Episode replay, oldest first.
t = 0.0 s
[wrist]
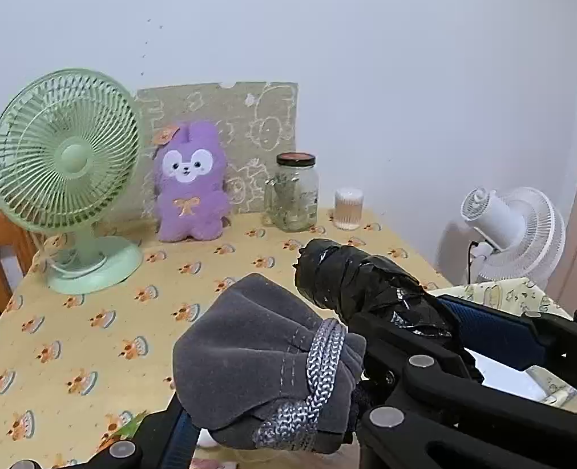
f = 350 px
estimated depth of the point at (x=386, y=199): 83.6 cm
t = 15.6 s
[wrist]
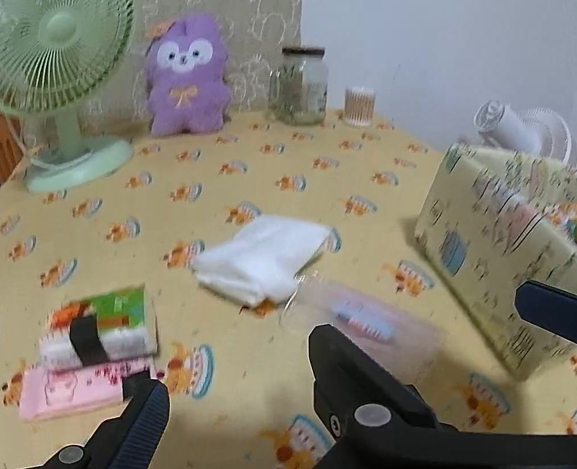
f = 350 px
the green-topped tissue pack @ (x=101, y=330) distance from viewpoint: 17.1 cm
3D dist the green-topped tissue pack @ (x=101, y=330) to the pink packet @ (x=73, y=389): 4.2 cm
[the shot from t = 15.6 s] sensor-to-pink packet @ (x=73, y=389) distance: 16.1 cm
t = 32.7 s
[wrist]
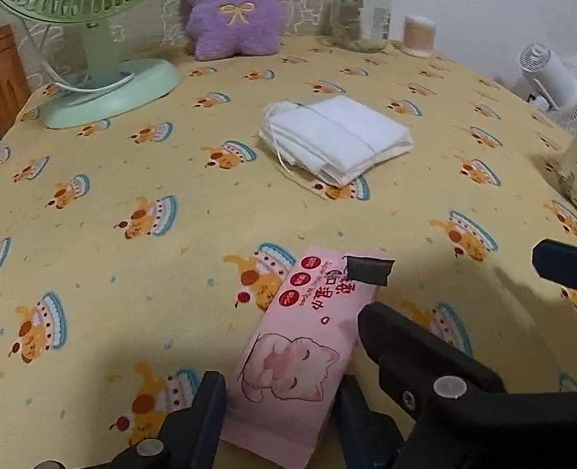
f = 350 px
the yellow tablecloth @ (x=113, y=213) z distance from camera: 19.7 cm
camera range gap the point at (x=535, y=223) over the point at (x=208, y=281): 4.4 cm
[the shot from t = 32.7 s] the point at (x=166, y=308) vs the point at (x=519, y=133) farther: the point at (x=519, y=133)
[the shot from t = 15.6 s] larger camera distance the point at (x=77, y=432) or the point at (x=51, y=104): the point at (x=51, y=104)
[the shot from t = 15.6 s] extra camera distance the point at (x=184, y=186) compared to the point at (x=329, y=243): 8.7 cm
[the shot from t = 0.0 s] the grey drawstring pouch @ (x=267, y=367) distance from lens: 8.5 cm
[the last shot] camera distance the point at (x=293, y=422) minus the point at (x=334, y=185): -11.3 cm
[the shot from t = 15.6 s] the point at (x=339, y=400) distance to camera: 7.6 cm
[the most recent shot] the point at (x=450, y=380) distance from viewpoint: 6.6 cm
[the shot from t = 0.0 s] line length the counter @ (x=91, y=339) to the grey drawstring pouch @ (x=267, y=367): 38.7 cm
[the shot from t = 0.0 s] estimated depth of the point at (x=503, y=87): 78.1 cm
